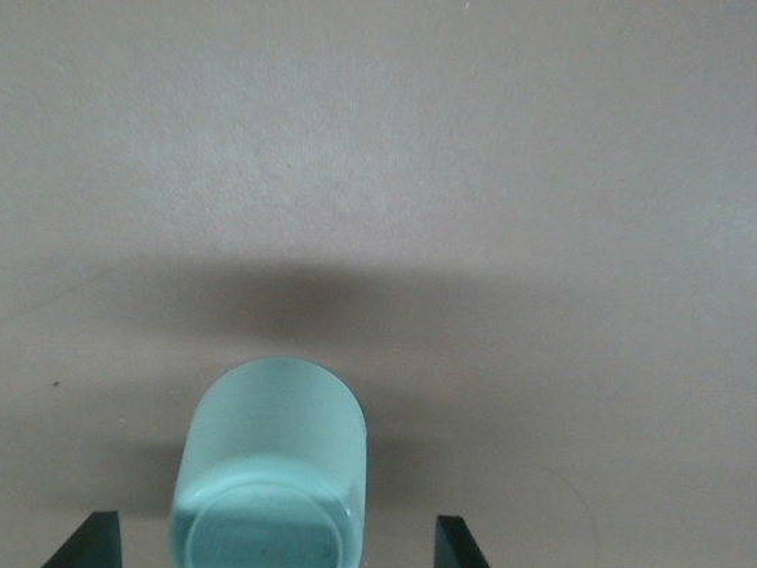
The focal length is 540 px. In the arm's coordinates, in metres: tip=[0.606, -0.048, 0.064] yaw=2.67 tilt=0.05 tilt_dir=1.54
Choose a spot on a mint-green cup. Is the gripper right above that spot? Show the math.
Mint-green cup: at (271, 534)
Where the gripper would land: (283, 528)
Gap right in the picture ≈ -0.003 m
Gap up in the picture ≈ 0.005 m
Picture right, in the arm's axes = (cos(yaw), sin(yaw)) = (cos(2.67), sin(2.67)) = (-0.891, 0.454)
Picture up, in the arm's axes = (-sin(yaw), cos(yaw)) = (-0.454, -0.891)
Move = gap right × picture right + gap up × picture up = -0.003 × (-0.891, 0.454) + 0.005 × (-0.454, -0.891) = (0.000, -0.006) m
Target = tip + move = (0.606, -0.048) + (0.000, -0.006) = (0.606, -0.054) m
Length of the move = √(0.000² + (-0.006)²) = 0.006 m
Lined up (within 0.02 m)? 0.006 < 0.02, so yes
